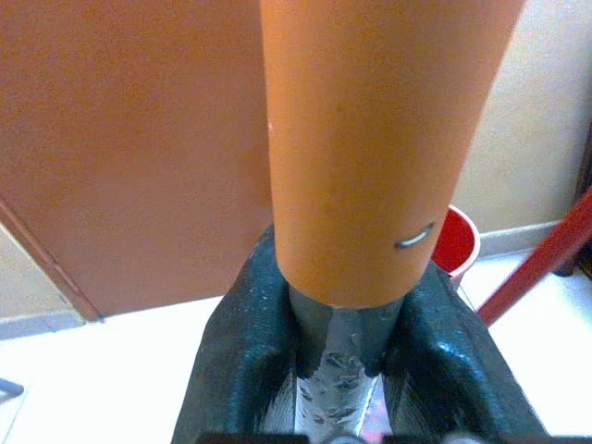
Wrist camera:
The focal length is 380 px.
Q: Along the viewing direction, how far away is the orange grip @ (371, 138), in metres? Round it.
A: About 0.05 m.
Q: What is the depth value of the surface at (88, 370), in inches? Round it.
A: 36 in.
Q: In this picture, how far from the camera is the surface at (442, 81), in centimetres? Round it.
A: I'd say 5 cm.
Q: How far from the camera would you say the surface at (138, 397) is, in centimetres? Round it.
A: That's 86 cm.
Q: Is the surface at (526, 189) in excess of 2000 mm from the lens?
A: No
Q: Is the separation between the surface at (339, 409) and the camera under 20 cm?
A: Yes
